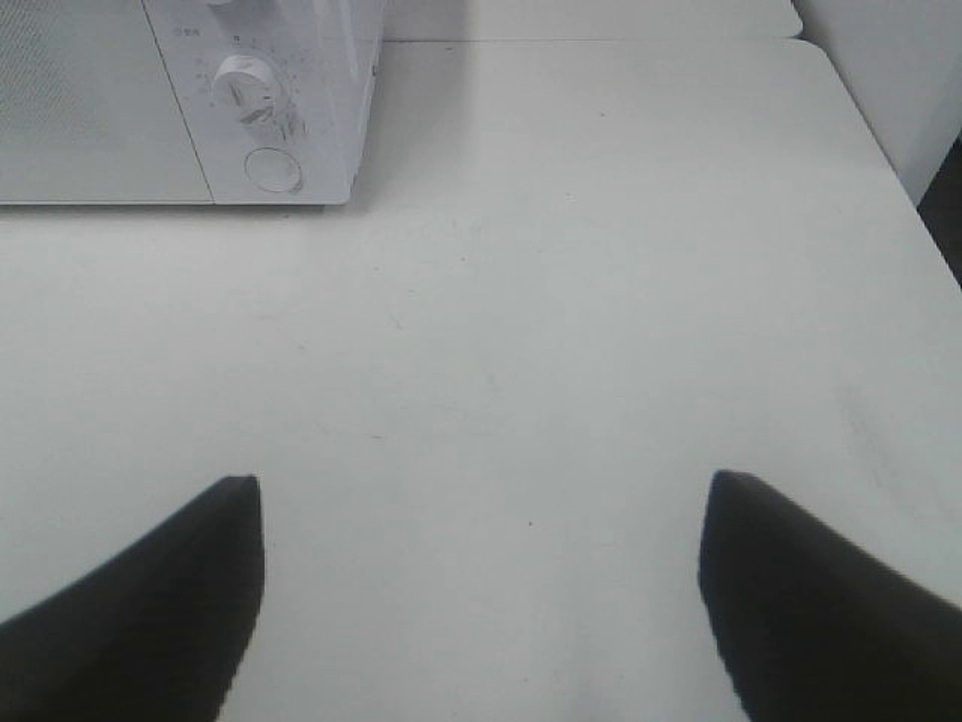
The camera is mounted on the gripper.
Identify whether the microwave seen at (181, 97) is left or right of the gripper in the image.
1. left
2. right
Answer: 1. left
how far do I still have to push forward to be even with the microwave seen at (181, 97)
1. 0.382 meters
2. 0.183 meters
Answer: 1. 0.382 meters
